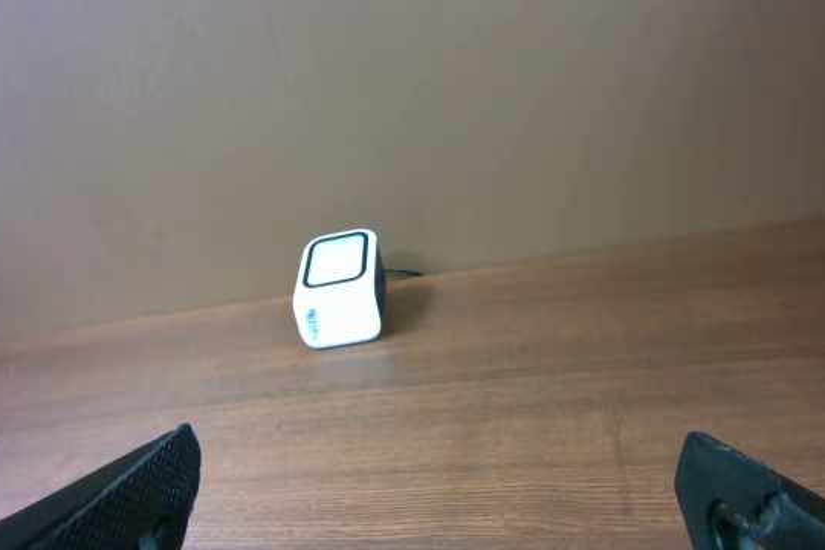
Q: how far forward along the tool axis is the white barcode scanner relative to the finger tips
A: ~38.5 centimeters
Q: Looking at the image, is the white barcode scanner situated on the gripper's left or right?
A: left
